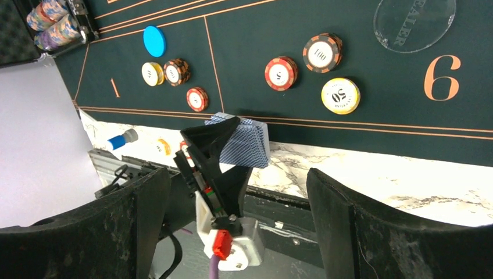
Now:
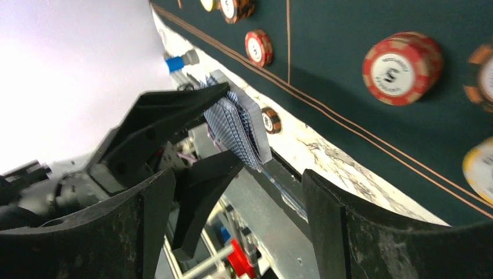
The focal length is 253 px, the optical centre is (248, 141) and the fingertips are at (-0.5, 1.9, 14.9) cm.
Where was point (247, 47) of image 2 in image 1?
[189, 101]
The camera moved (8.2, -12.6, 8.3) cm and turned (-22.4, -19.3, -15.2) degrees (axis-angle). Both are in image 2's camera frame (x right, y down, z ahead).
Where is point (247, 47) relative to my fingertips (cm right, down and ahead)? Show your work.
In image 1: (189, 101)
Lens distortion: small
Without the rotation = (189, 101) rotated by (22.4, 19.3, 15.2) degrees = (302, -17)
Disparity in y = -17 - 47 = -64 px
Pixels from centre = -17 - 141 = -158 px
Depth = (focal length × move down - pixels from centre × move ahead) / disparity = (253 × (-12.6) - (-158) × 8.3) / (-64) = (-3187.8 - (-1311.4)) / (-64) = -1876.4 / (-64) = 29.3 cm
Right of the camera = (x - centre x) × depth / focal length = (247 - 248) × 29.3 / 253 = -0.1 cm
Down from the camera = (y - centre y) × depth / focal length = (47 - 141) × 29.3 / 253 = -10.9 cm
Offset = (right, down, depth) - fingertips = (-0.1, -10.9, 29.3) - (-0.5, 1.9, 14.9) = (0.4, -12.8, 14.4) cm
Would the fingertips close on that exact spot? no
